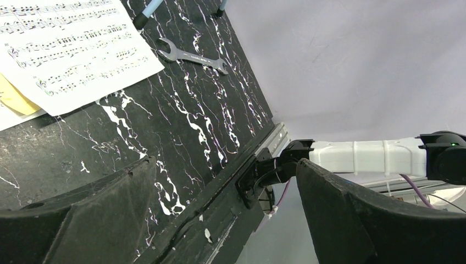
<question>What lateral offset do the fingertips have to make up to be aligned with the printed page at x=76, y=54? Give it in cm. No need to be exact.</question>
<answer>left by 20 cm</answer>
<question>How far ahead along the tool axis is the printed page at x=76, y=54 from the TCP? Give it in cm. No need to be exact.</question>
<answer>about 20 cm</answer>
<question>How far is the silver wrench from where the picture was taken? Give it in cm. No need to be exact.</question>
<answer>about 47 cm</answer>
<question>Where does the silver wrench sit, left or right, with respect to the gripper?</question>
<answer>left</answer>
